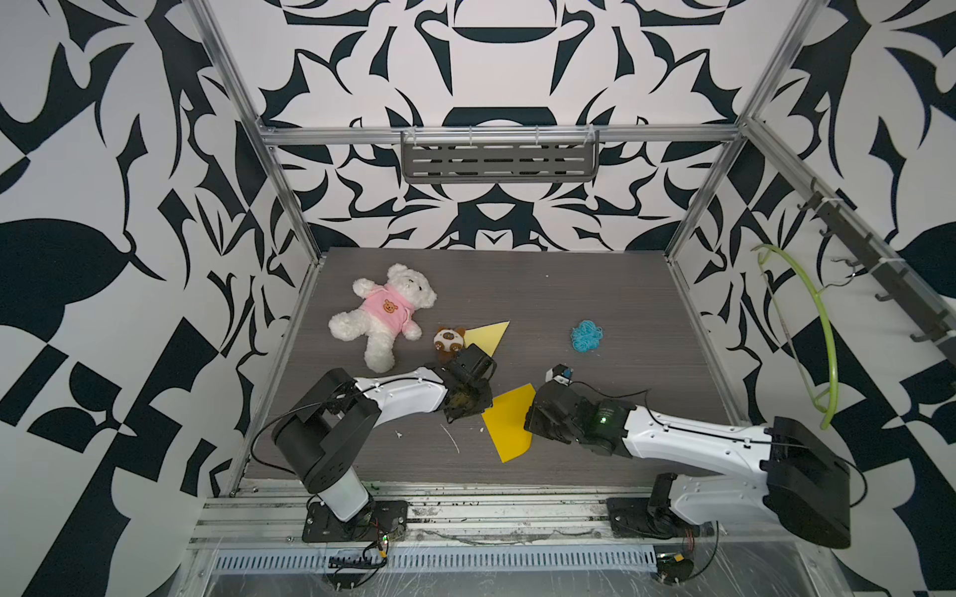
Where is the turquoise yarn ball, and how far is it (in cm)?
(585, 337), 99.9 cm
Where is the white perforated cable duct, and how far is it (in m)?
(472, 558), 0.717 m
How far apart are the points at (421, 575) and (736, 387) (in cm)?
86.7
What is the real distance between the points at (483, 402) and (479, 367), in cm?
11.2
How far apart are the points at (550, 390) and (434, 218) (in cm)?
68.1
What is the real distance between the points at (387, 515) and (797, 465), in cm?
68.4
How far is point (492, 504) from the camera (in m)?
0.78
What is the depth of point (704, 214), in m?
1.12
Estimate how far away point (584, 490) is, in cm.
81.0
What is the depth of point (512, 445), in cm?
84.4
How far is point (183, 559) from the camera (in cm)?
71.2
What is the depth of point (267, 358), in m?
1.01
